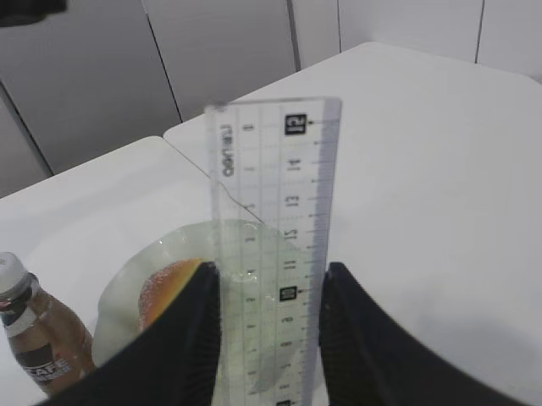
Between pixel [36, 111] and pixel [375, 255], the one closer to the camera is pixel [375, 255].
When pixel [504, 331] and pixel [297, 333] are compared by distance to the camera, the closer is pixel [297, 333].
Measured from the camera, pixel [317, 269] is 4.7 inches away.
